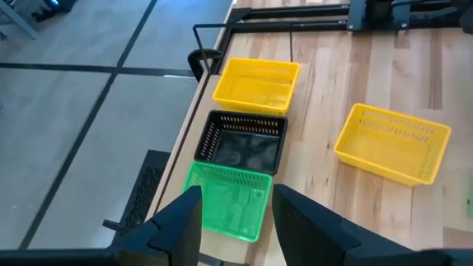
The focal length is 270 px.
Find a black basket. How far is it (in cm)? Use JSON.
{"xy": [241, 143], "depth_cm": 56.5}
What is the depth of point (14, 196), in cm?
192.4
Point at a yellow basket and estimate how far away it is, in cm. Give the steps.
Location: (391, 143)
Opposite edges: (380, 175), (401, 113)
Size in the image = √((401 - 380)² + (175 - 113)²) = 65 px
Physical size ≈ 11.9 cm
Distance from the camera = focal length · physical size / size in the image = 270 · 11.9 / 65 = 49.4 cm
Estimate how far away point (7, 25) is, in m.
3.196
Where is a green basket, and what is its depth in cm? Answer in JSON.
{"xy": [236, 188], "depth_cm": 52.1}
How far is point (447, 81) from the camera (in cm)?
53.2
